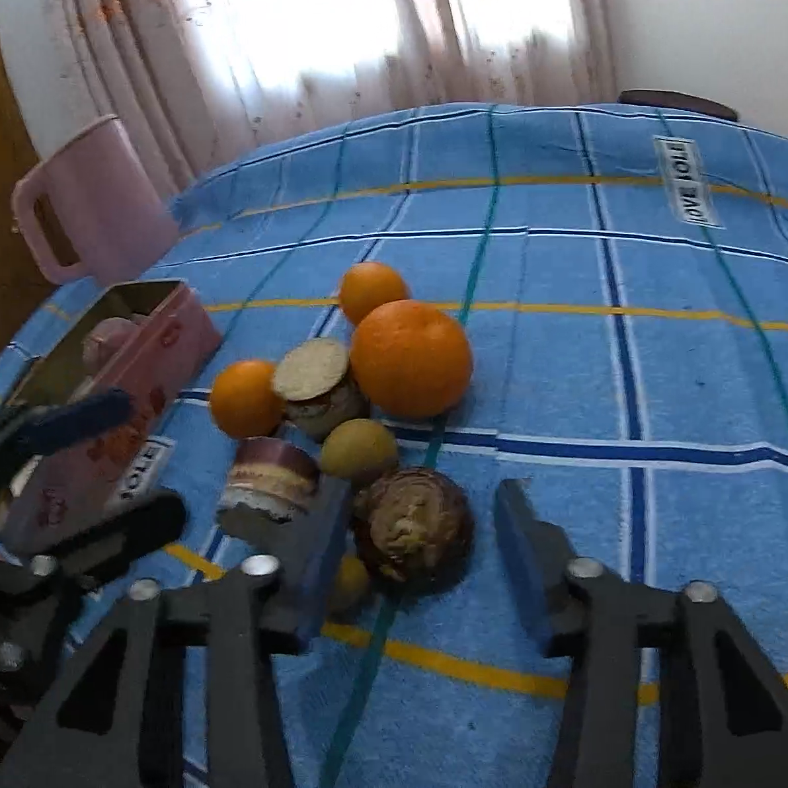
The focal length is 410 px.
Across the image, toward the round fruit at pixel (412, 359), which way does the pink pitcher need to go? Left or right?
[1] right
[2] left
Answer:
[1] right
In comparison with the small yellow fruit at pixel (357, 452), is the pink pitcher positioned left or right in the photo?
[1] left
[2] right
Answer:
[1] left
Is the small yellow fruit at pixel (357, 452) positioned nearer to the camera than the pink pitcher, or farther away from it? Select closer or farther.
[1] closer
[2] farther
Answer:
[1] closer
